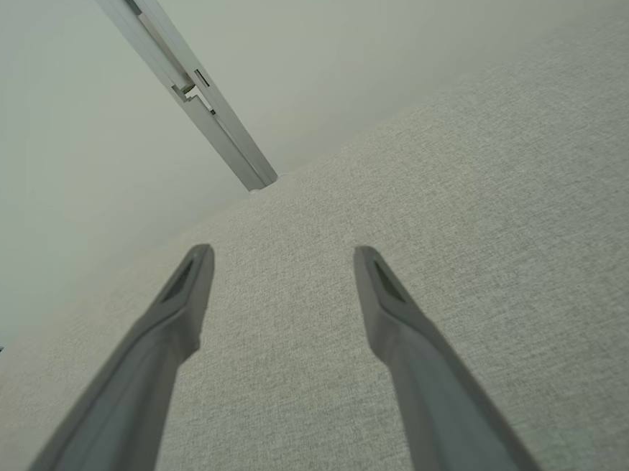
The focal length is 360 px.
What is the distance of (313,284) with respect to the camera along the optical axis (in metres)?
0.264

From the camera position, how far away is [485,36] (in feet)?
2.073

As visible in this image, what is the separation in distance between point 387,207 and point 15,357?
56.2cm

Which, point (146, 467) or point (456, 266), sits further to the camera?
point (456, 266)

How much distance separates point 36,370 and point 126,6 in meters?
0.569

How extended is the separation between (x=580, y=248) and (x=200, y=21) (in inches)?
24.25

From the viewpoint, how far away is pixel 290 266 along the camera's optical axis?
29.1 cm

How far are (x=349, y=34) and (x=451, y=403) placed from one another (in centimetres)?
65.6

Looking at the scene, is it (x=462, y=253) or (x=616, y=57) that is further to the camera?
(x=616, y=57)

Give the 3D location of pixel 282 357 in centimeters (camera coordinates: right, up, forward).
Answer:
(-2.1, -8.0, 23.3)

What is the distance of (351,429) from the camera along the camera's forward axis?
0.185 meters

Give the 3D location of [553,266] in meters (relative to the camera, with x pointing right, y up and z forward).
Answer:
(0.122, -0.016, 0.197)

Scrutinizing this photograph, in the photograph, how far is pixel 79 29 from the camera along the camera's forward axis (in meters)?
0.548

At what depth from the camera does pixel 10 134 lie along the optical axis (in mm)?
628

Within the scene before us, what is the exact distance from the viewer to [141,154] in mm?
685

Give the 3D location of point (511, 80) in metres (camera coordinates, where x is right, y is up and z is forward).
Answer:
(0.179, 0.142, 0.340)

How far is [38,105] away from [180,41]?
31.0cm

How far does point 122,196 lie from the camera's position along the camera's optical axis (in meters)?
0.733

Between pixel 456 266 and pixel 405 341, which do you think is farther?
pixel 456 266

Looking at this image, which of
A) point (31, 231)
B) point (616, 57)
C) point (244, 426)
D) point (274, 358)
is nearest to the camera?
point (244, 426)

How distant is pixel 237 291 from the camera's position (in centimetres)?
30.1

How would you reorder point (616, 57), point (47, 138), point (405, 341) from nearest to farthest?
point (405, 341) → point (616, 57) → point (47, 138)

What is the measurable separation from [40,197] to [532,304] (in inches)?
34.95
